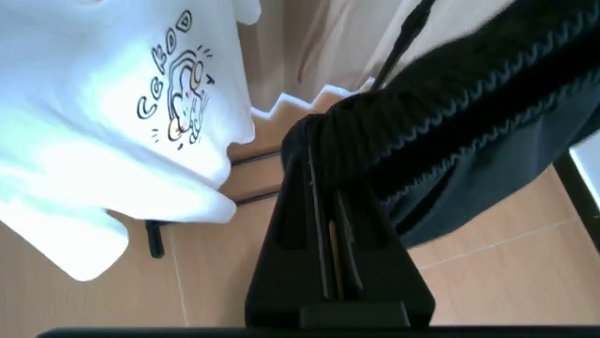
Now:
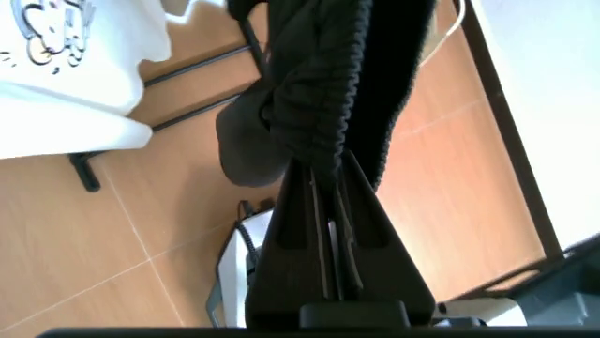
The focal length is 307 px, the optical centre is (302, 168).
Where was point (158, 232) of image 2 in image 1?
[205, 311]
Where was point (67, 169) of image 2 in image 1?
[141, 233]
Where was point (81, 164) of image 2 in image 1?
[153, 230]
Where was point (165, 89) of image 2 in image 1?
[246, 171]
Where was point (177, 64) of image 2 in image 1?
[258, 151]
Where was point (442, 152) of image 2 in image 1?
[522, 274]
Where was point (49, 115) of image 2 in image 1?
[163, 180]
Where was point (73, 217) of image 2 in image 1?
[132, 279]
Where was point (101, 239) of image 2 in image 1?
[150, 308]
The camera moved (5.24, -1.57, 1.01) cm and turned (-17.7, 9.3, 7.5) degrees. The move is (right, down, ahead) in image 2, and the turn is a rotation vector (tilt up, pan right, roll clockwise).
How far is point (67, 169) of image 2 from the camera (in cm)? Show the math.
In image 1: (141, 233)
Lens distortion: too large to triangulate
Depth ≈ 105.8 cm
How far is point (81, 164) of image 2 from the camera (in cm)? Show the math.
In image 1: (153, 230)
Lens distortion: too large to triangulate
Depth ≈ 104.7 cm
